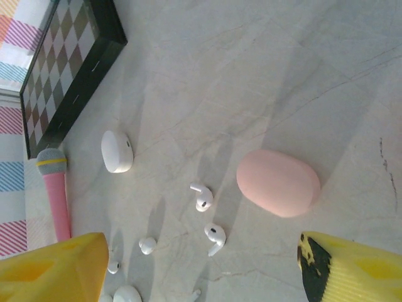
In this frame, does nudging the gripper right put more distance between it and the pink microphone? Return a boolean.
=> true
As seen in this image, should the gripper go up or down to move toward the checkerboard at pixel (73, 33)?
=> up
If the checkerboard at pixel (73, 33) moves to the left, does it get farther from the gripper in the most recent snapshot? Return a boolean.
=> true
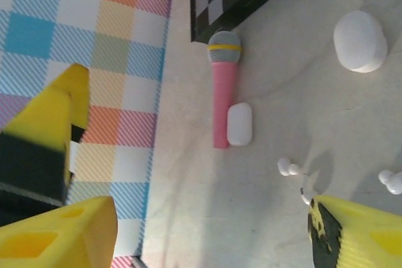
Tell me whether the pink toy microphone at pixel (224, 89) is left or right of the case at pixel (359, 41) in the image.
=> left
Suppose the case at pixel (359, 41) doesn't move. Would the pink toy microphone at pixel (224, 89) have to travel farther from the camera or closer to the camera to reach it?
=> closer
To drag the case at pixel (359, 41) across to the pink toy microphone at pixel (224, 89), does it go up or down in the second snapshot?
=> down
